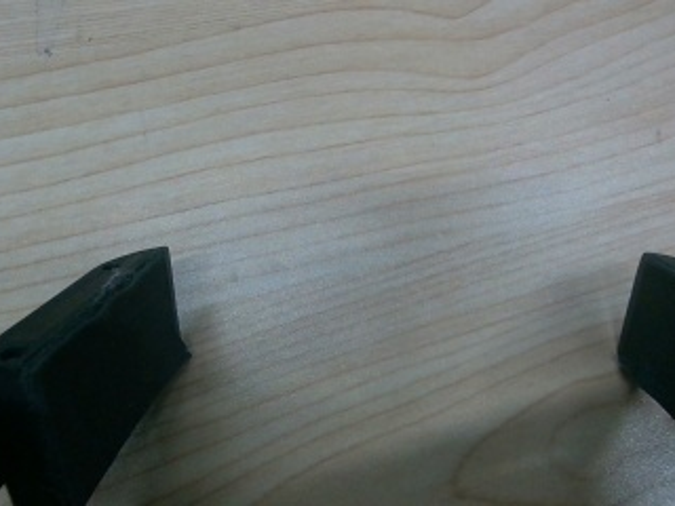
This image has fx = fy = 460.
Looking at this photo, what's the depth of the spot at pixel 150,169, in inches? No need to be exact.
~5 inches
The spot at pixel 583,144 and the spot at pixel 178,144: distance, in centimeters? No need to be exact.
~11 centimeters
